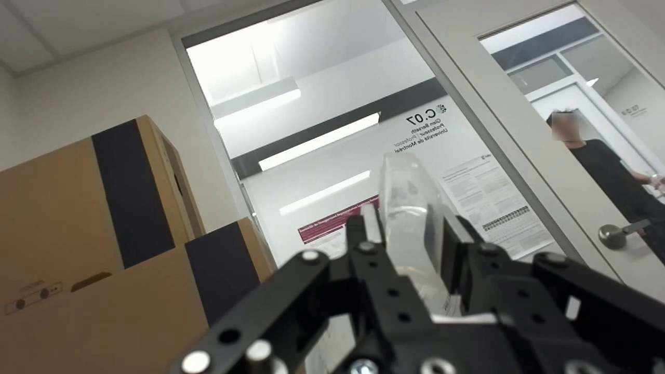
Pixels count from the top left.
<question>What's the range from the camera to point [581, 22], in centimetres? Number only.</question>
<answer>217.1</answer>
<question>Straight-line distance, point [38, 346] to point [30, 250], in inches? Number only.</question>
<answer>11.8</answer>
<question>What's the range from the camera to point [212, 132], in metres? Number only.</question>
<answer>1.791</answer>
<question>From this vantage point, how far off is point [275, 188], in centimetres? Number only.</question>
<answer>239.9</answer>
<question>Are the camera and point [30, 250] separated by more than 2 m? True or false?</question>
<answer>False.</answer>
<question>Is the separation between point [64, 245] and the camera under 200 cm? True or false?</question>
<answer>True.</answer>
